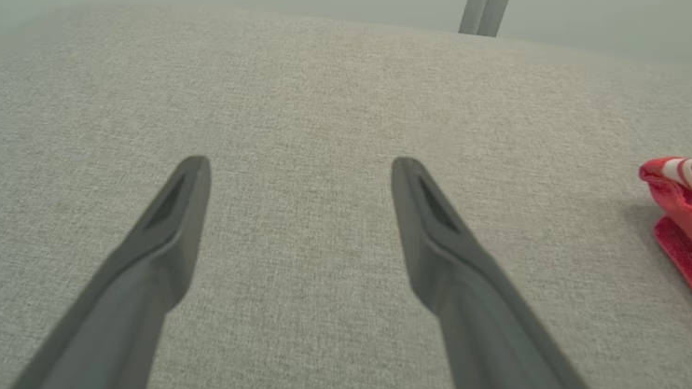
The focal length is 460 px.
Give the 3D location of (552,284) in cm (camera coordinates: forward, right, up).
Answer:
(22.4, 9.3, -4.0)

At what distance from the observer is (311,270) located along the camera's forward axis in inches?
8.29

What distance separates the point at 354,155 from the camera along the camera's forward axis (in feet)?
0.88

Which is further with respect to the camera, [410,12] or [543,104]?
[410,12]

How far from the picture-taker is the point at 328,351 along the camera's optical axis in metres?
0.19

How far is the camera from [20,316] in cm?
17.5

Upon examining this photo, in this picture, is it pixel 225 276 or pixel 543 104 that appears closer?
pixel 225 276

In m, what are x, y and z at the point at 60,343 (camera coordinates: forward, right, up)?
(0.062, -0.041, -0.022)

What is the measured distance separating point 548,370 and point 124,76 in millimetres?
321

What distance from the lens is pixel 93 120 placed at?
264mm

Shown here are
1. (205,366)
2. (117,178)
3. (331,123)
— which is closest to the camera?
(205,366)

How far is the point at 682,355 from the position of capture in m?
0.21

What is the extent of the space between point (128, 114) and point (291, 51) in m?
0.15

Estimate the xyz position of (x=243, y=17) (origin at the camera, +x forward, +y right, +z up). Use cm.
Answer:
(41.0, -9.6, 16.8)

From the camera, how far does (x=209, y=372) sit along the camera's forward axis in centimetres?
17.5

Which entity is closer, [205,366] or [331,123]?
[205,366]

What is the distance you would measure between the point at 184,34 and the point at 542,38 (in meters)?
0.59

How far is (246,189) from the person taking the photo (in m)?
0.24

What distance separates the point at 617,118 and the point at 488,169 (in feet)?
0.43

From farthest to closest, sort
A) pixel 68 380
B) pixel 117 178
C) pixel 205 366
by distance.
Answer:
pixel 117 178 → pixel 205 366 → pixel 68 380

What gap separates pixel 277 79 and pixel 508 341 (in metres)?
0.28

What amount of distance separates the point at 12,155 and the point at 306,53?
22.3 cm

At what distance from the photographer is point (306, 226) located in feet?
0.74
